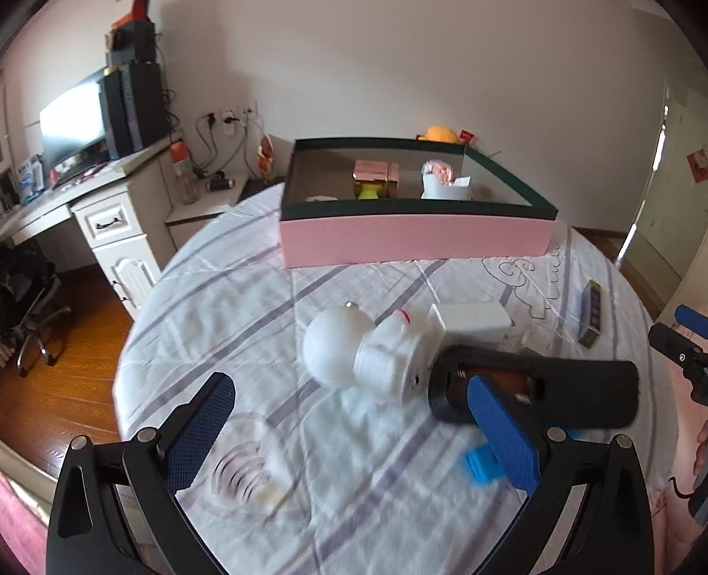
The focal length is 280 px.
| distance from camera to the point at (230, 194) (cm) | 101.5 |
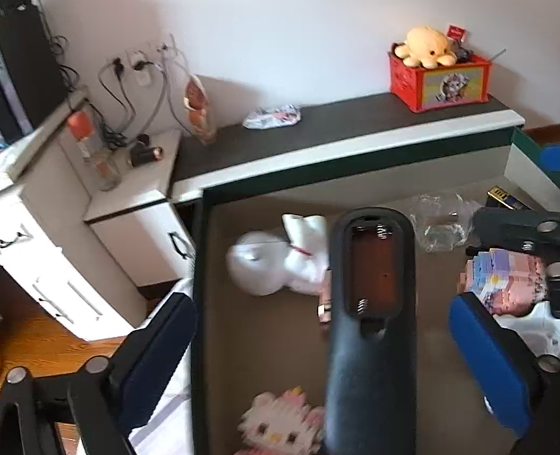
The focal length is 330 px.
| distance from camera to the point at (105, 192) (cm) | 92.9 |
